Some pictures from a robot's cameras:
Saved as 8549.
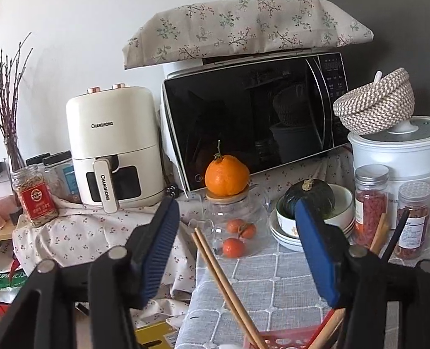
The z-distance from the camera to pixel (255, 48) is 48cm.
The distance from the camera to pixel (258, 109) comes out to 54cm.
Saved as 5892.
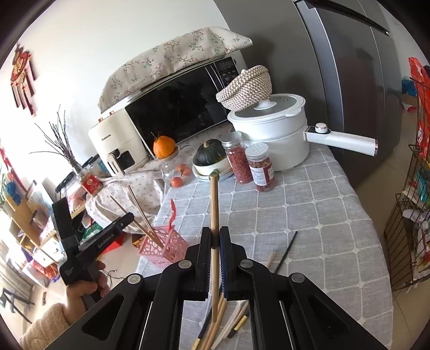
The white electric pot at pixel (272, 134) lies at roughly 38cm from the camera.
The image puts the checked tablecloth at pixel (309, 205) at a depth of 34cm.
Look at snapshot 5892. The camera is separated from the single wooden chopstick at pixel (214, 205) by 13cm.
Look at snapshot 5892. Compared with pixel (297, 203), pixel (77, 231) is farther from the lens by 43cm.
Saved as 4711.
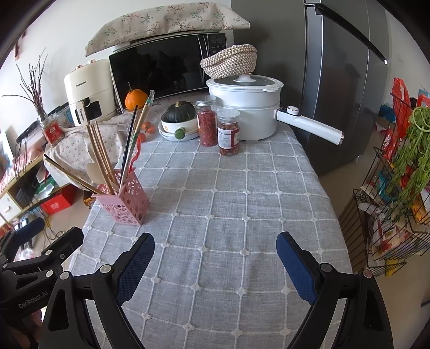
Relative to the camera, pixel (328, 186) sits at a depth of 73cm.
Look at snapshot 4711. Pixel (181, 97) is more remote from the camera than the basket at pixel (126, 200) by 33cm.
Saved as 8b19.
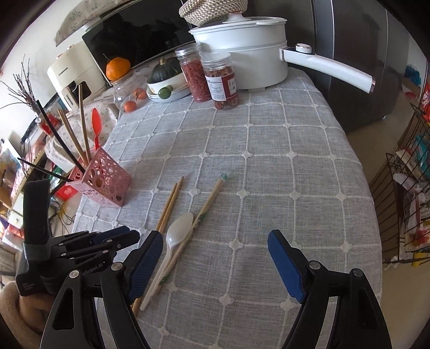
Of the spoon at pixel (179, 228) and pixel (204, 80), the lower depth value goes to the spoon at pixel (179, 228).
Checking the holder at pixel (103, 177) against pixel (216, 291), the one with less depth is pixel (216, 291).
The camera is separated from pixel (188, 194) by 25cm.
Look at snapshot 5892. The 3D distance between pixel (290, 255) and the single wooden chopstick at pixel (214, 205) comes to 24cm.
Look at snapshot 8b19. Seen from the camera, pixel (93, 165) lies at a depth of 21cm.
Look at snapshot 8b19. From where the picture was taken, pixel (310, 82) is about 31cm away.
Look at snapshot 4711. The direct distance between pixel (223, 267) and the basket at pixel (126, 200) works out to 21cm.
